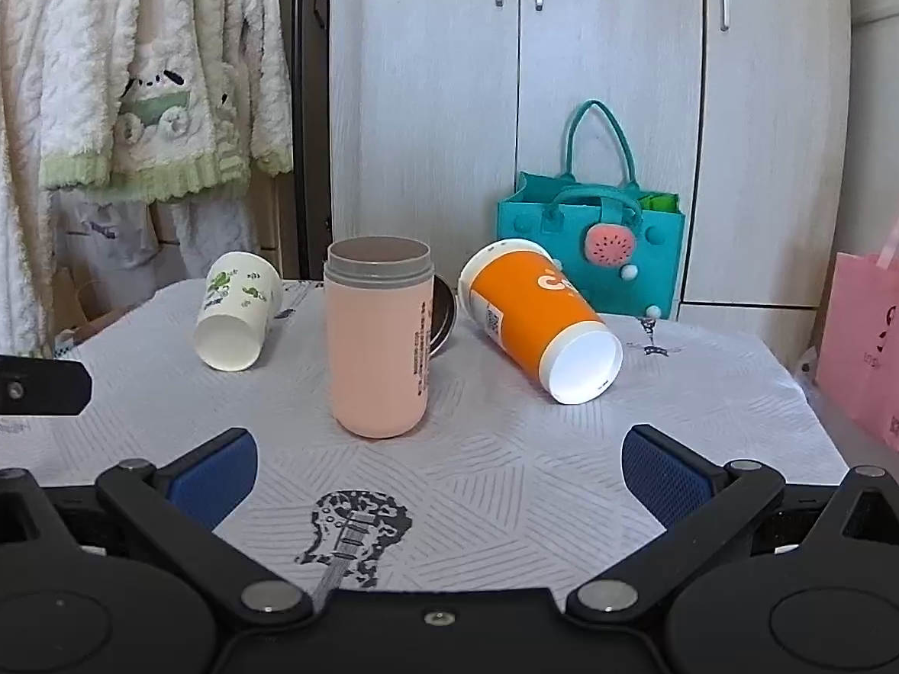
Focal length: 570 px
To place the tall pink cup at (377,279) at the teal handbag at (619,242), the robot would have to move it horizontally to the right in the image.
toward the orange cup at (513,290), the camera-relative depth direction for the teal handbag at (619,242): closer
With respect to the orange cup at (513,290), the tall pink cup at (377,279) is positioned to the left in the frame.
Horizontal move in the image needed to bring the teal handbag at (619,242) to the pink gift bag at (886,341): right.
